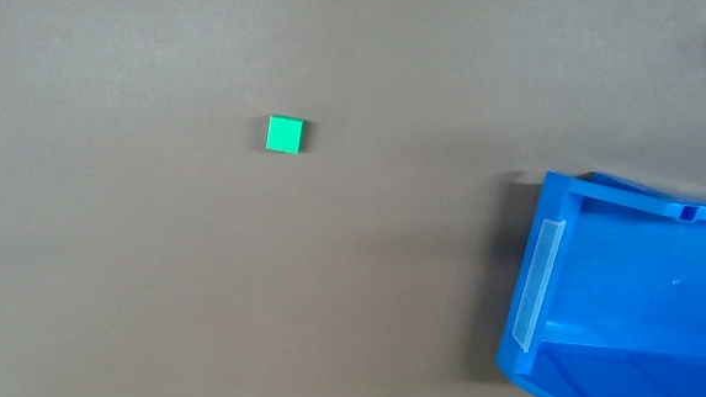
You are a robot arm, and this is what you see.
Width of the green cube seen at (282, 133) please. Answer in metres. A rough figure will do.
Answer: Around 0.04 m.
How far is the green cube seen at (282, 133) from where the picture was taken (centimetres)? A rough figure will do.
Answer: Around 51 cm.
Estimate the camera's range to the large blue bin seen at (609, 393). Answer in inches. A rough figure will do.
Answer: Around 21 in.
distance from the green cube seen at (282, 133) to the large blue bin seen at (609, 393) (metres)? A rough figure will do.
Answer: Around 0.47 m.
